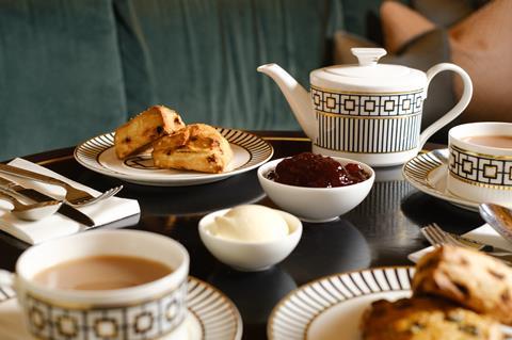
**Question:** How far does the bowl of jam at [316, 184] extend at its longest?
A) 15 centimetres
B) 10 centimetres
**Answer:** B) 10 centimetres

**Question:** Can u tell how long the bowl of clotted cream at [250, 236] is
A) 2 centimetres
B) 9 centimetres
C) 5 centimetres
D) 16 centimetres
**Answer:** B) 9 centimetres

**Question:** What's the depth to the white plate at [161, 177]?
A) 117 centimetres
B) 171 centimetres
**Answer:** A) 117 centimetres

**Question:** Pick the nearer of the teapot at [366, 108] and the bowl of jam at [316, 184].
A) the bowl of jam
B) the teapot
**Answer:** A) the bowl of jam

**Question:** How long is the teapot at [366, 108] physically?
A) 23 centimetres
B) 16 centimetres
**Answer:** A) 23 centimetres

